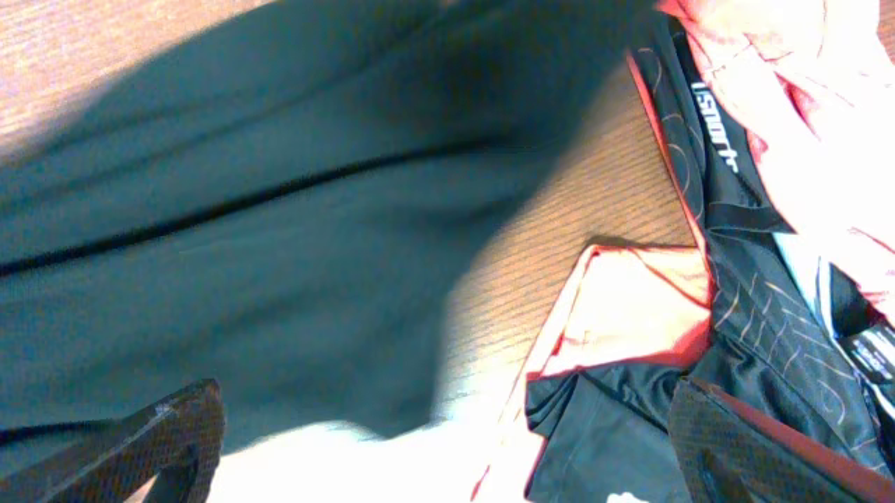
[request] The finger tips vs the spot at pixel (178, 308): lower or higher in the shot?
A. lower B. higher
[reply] A
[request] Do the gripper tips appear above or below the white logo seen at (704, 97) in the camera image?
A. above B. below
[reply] B
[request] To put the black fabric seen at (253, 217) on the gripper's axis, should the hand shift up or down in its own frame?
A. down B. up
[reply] A
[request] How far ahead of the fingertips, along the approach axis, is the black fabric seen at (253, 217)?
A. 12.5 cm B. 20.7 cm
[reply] B
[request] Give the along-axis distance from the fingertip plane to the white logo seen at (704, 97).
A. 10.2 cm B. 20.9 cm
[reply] B
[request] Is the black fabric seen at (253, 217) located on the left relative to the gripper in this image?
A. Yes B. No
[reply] A
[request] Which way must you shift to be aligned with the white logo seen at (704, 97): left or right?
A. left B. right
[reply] B
